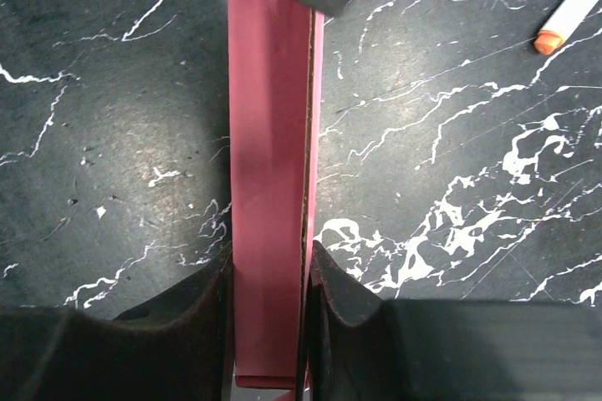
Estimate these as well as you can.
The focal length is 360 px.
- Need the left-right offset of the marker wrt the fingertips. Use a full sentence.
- The side-to-side move that centers the gripper on the marker is 142 mm to the right.
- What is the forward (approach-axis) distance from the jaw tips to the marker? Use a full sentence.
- The along-axis distance from the fingertips to the marker works out to 96 mm.
